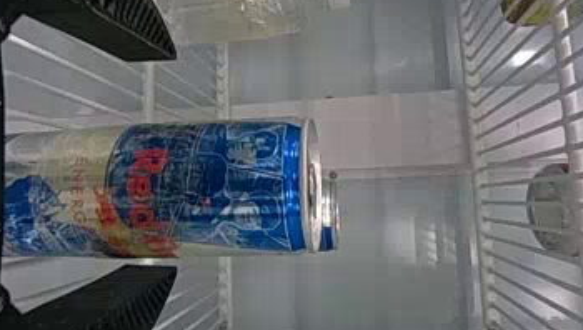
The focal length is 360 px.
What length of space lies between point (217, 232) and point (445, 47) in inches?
15.46

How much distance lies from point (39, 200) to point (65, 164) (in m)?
0.015

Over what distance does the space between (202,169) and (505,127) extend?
0.362 m

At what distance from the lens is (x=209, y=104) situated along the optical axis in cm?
43.8

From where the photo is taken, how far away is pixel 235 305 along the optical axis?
433 mm

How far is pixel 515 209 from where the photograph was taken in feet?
1.261

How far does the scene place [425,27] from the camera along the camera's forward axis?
420 millimetres

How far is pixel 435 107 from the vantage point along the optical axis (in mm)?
393

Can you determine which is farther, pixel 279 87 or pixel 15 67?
pixel 15 67

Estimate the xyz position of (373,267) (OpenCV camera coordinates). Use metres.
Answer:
(0.095, 0.117, 0.411)

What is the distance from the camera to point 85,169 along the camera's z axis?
0.129m

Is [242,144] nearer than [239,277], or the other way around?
[242,144]

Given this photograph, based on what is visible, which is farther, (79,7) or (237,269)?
(237,269)

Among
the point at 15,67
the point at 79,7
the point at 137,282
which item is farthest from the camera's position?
the point at 15,67

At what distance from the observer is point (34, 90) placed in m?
0.509

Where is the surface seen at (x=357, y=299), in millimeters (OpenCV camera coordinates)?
(76, 154, 412)

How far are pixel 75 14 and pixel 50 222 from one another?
73 mm

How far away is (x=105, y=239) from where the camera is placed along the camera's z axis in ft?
0.429

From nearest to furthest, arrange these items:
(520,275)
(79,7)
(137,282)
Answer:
(79,7)
(137,282)
(520,275)

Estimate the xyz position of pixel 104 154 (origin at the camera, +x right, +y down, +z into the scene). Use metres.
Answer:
(-0.066, -0.004, 0.130)

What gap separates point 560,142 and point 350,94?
9.08 inches

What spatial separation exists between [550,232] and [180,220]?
241mm

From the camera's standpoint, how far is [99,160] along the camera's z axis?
12.9 cm
